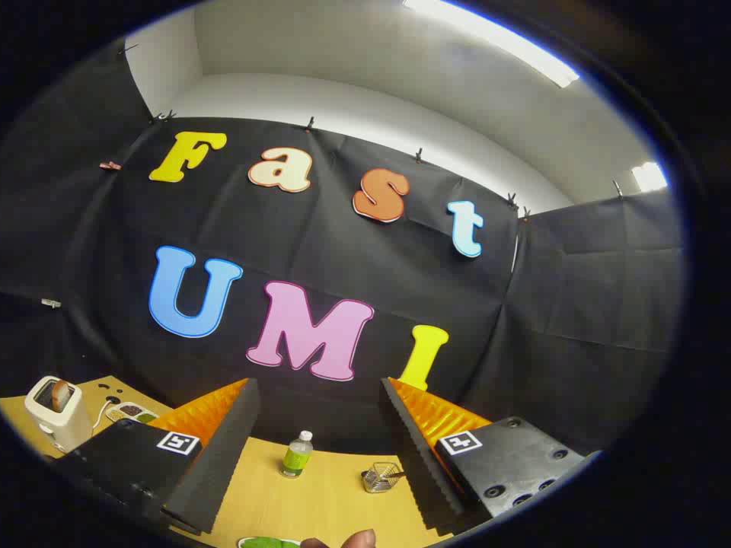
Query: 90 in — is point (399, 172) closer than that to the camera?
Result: Yes.
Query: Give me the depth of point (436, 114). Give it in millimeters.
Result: 1356 mm.
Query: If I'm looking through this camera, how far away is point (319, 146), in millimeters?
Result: 919 mm.
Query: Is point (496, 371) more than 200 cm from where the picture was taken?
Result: No.
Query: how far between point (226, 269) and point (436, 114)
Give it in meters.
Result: 1.726 m.
